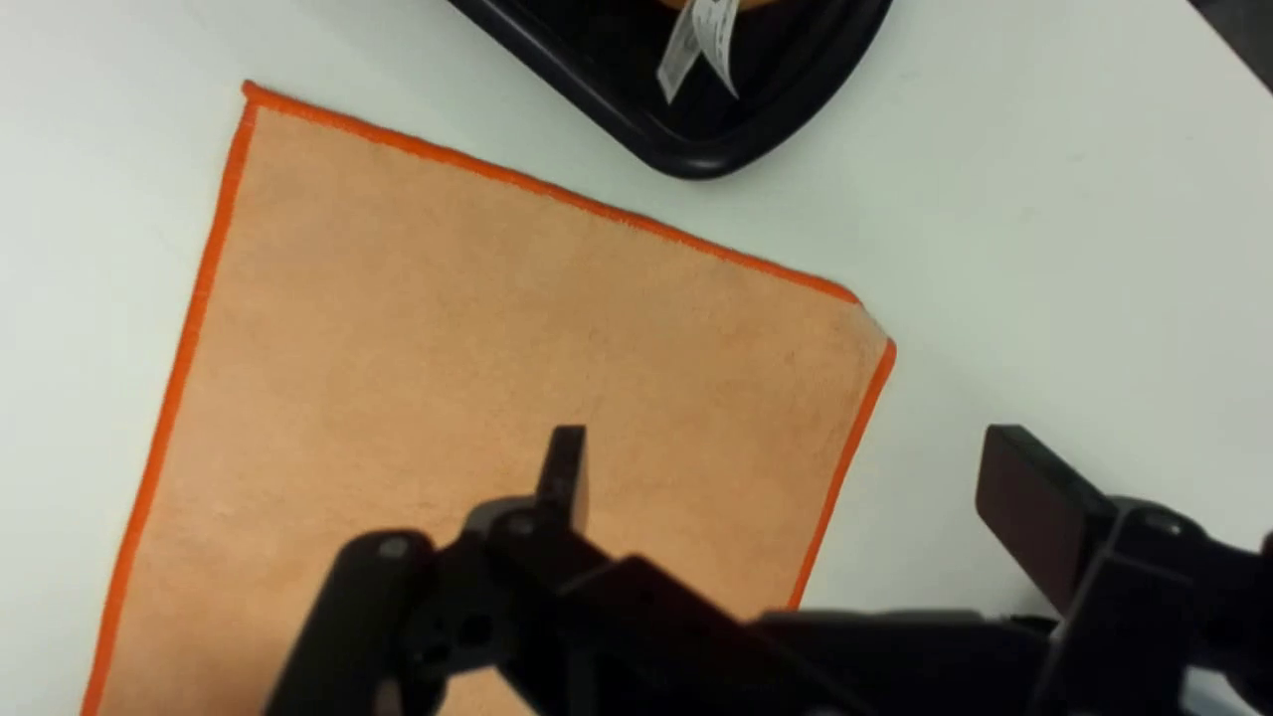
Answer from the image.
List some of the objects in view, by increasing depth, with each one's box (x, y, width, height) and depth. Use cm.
black plastic tray: [451, 0, 439, 179]; 28.1 cm
orange cloth: [83, 84, 811, 631]; 28.5 cm

